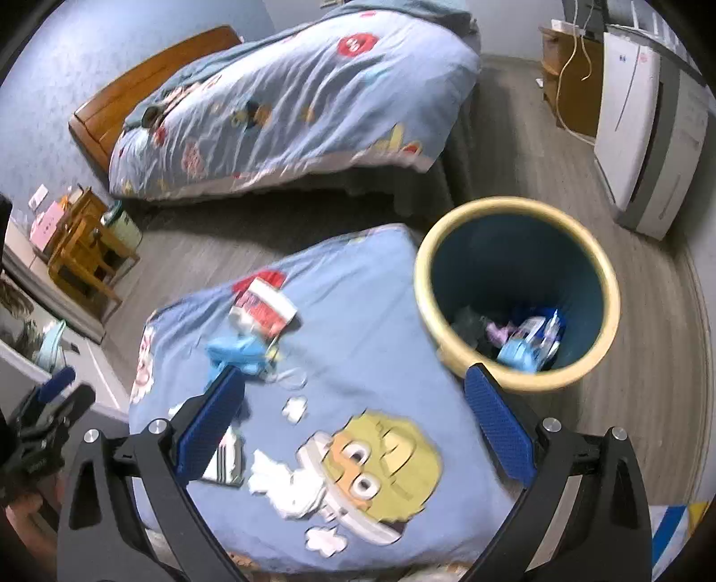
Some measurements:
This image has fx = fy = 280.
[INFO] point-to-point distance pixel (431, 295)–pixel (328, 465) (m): 0.211
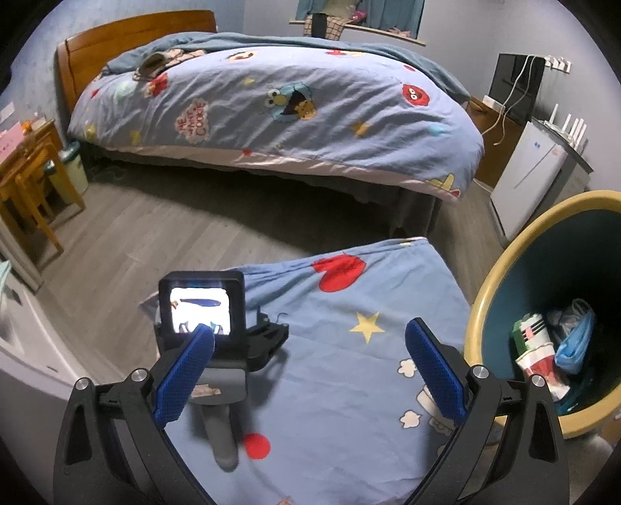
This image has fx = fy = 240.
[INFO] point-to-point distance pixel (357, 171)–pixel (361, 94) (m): 0.201
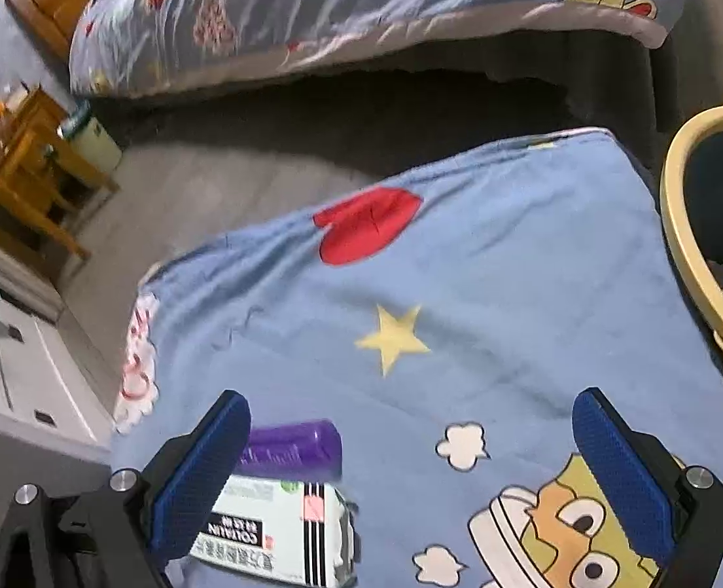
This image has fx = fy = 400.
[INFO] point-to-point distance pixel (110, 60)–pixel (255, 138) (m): 0.728
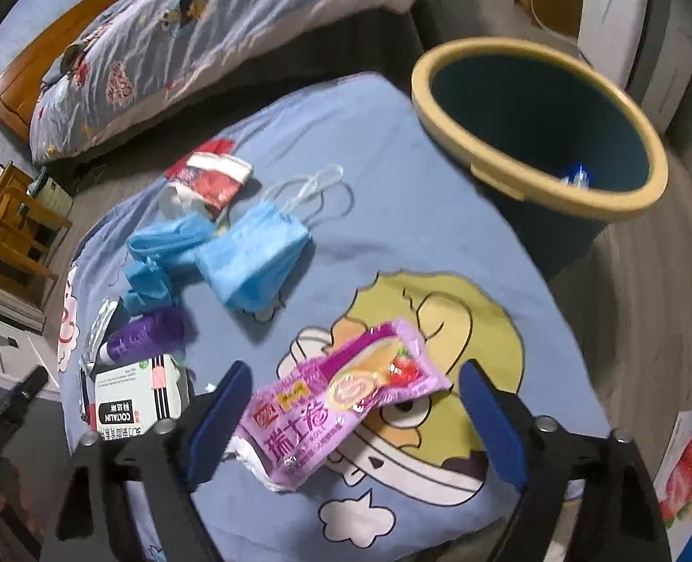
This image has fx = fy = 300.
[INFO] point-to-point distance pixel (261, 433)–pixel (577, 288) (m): 0.461
